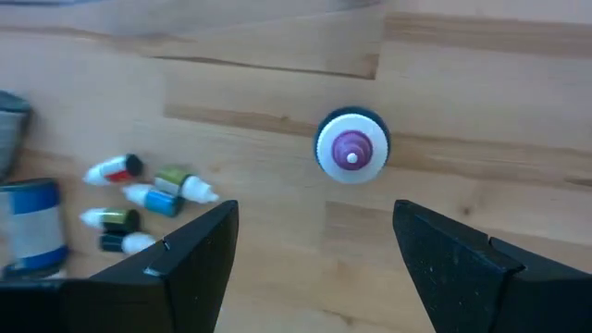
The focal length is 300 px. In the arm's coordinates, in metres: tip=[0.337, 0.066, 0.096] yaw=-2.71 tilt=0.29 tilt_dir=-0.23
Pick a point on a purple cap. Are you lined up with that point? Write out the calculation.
Purple cap: pixel (352, 143)
Where the gripper would land: (345, 165)
Gap right in the picture ≈ 0.009 m
Gap up in the picture ≈ 0.026 m
Picture right, in the arm's axes = (cos(yaw), sin(yaw)) = (cos(-2.71), sin(-2.71)) = (-0.908, -0.418)
Picture up, in the arm's axes = (-sin(yaw), cos(yaw)) = (0.418, -0.908)
Move = gap right × picture right + gap up × picture up = 0.009 × (-0.908, -0.418) + 0.026 × (0.418, -0.908) = (0.003, -0.027) m
Target = tip + move = (0.337, 0.066) + (0.003, -0.027) = (0.340, 0.039) m
Distance to move = √(0.003² + (-0.027)²) = 0.027 m
Lined up (within 0.02 m)? 0.027 ≥ 0.02, so no
